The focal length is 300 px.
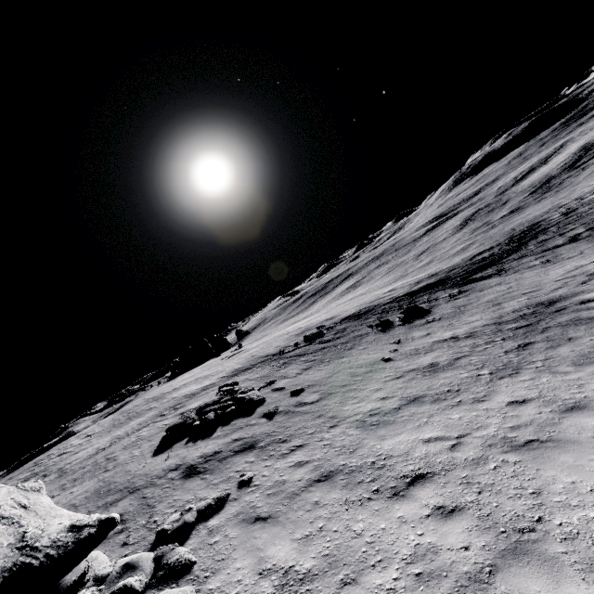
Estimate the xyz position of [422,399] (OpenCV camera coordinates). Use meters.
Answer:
(4.18, 3.41, 9.88)

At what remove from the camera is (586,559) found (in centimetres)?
375

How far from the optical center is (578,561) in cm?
376

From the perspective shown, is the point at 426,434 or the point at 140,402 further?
the point at 140,402

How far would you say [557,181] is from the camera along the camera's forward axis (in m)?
45.9

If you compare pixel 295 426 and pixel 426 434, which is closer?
pixel 426 434

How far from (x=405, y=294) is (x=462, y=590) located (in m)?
28.7

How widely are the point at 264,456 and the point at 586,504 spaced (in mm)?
7759

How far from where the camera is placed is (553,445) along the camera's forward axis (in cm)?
587

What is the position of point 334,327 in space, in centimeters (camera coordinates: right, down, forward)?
(359, 288, 2836)

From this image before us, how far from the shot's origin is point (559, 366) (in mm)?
8992

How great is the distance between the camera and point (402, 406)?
990cm

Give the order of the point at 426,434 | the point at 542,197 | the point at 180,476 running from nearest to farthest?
the point at 426,434
the point at 180,476
the point at 542,197

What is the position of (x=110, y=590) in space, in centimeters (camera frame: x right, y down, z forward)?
(-355, 561, 567)

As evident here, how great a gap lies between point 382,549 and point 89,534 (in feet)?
19.2

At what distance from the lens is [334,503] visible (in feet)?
20.9

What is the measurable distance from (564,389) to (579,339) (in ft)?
13.0

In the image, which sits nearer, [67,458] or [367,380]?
[367,380]

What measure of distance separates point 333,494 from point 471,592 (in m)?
3.25

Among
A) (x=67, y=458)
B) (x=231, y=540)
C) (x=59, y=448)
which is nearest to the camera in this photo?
(x=231, y=540)

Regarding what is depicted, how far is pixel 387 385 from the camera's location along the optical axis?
40.0ft

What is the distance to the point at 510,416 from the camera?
7.29 metres

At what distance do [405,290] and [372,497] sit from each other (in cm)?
2872
